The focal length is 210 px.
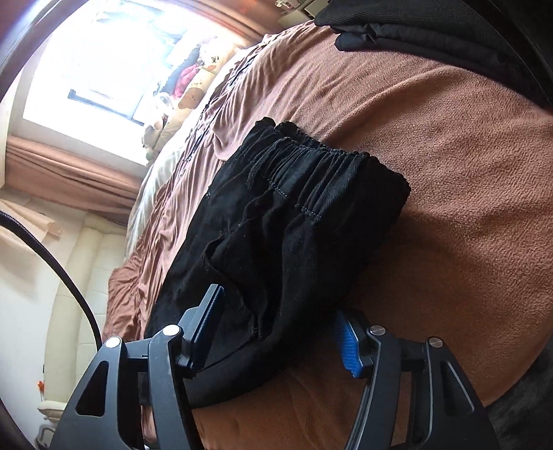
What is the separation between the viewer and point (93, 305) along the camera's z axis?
105.3 centimetres

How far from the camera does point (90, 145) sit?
1.194 metres

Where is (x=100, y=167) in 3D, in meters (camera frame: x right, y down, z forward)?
(-1.341, -0.551, 1.328)

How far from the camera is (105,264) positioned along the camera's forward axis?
135.5 cm

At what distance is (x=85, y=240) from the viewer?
55.48 inches

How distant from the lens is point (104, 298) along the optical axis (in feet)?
3.745

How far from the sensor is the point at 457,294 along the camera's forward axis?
8.4 cm

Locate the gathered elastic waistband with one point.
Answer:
[321,173]

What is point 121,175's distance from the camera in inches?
57.10

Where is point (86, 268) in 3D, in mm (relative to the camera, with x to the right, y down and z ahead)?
(-1365, 230, 1232)

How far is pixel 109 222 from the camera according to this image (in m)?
1.669
